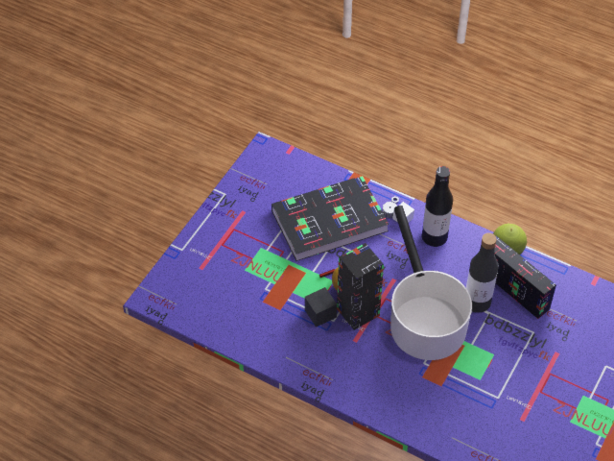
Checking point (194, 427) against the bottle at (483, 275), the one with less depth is the bottle at (483, 275).
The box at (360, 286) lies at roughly 2.72 m from the camera.
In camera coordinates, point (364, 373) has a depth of 2.78 m.
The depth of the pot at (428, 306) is 2.88 m.
